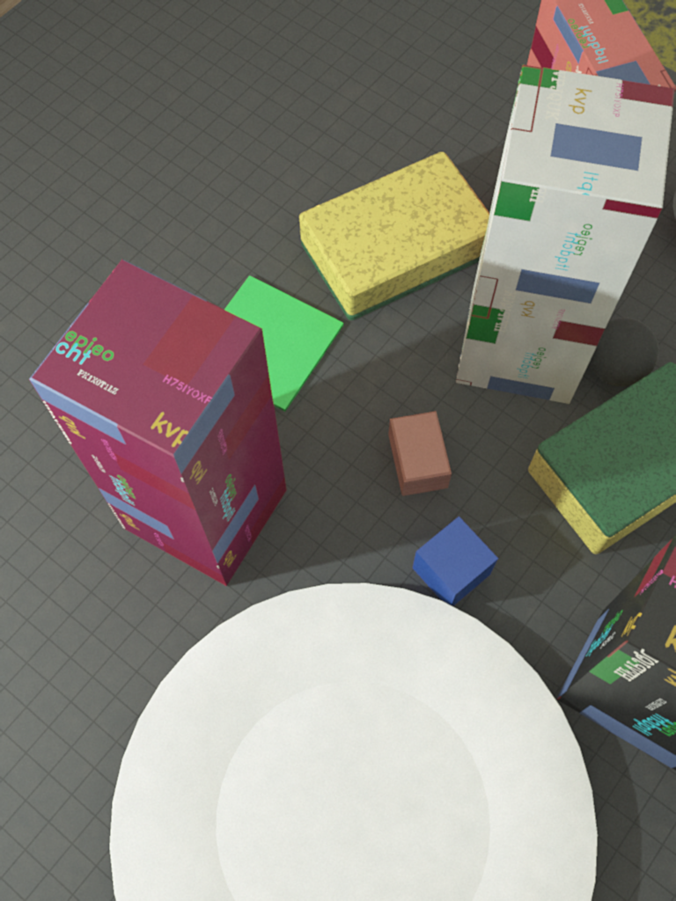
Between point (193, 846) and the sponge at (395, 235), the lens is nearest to point (193, 846).
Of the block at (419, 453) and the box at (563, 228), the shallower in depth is the box.
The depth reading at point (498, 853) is 51.8 cm.
